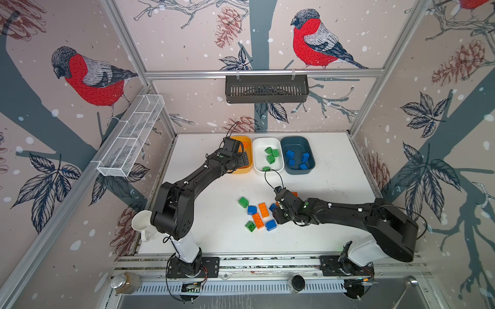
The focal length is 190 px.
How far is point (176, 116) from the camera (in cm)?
117.7
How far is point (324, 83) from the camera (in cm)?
101.8
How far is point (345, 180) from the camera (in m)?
1.01
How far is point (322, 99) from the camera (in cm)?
110.4
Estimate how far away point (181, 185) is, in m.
0.50
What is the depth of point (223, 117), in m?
1.19
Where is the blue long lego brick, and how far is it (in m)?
(305, 156), 1.034 m
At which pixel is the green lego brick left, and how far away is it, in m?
(244, 203), 0.902 m
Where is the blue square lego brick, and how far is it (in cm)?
(290, 154), 108.7 cm
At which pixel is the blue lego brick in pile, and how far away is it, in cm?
(250, 208), 89.5 cm
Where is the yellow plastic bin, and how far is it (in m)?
(248, 139), 1.120 m
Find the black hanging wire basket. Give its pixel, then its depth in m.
(238, 91), 0.956 m
